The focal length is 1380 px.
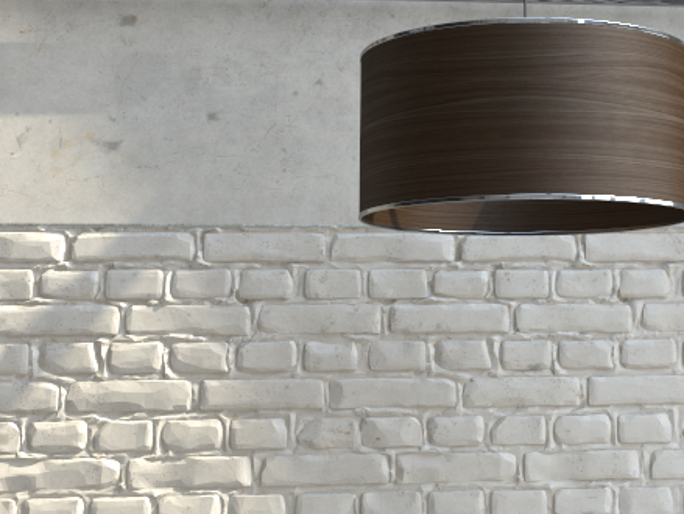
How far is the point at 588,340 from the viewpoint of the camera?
2.97 metres

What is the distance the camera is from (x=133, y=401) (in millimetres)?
2954

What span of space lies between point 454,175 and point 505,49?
8.0 inches

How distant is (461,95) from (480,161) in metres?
0.10

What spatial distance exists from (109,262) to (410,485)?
784mm

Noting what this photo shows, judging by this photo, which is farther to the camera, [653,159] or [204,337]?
[204,337]

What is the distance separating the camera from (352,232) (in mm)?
2989

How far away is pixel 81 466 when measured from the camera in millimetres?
2945

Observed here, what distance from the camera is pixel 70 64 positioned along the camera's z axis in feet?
9.88

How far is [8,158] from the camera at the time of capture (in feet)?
9.83

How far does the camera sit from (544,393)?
2.95 meters

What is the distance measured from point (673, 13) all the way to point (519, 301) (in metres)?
0.74

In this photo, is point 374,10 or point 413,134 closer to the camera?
point 413,134

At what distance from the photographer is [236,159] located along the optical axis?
9.82ft

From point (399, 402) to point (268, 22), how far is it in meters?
0.87

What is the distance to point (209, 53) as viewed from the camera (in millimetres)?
3014

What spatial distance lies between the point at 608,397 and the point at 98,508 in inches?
42.3

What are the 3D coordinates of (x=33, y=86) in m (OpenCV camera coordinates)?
(-0.65, -0.37, 3.01)

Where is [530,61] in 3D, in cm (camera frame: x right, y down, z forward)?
(28, -29, 201)

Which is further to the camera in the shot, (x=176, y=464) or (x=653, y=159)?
(x=176, y=464)

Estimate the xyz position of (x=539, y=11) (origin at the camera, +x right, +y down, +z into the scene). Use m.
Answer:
(0.44, -0.55, 3.02)
